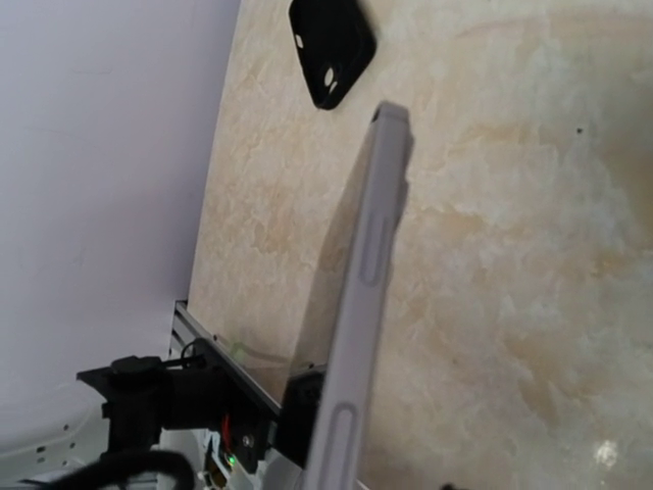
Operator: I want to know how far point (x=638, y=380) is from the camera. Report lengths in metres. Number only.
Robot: 0.191
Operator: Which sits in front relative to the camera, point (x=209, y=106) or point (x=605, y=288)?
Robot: point (x=605, y=288)
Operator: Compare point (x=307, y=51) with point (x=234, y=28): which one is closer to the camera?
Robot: point (x=307, y=51)
